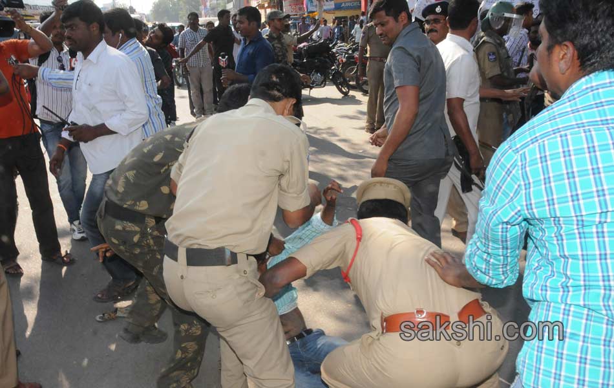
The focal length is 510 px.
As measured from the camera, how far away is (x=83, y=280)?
3963mm

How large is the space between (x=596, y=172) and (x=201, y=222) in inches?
51.0

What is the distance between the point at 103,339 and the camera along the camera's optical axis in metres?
3.25

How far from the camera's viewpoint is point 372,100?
7949mm

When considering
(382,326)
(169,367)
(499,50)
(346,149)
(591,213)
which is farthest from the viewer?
(346,149)

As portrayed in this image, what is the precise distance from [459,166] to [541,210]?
8.01 feet

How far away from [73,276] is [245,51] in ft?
9.75

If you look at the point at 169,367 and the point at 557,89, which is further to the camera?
the point at 169,367

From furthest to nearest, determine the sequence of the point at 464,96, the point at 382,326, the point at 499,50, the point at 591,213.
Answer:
the point at 499,50 > the point at 464,96 > the point at 382,326 > the point at 591,213

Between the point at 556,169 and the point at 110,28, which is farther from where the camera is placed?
the point at 110,28

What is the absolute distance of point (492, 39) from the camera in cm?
423

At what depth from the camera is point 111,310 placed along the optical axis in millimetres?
3559

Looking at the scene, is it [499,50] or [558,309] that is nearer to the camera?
[558,309]

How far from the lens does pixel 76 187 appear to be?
4.34 m

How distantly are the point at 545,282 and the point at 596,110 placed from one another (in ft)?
1.34

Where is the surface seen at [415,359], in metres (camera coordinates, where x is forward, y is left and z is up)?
(1.73, -0.37, -0.57)

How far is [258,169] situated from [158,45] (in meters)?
6.96

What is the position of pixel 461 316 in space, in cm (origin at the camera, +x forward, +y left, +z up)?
(177, -54, -43)

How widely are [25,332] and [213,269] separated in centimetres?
217

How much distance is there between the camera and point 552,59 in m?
1.21

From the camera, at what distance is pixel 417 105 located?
2.93 meters

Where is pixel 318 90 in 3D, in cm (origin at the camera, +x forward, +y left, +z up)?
(1340, -32, 274)

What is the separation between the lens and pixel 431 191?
10.7 feet
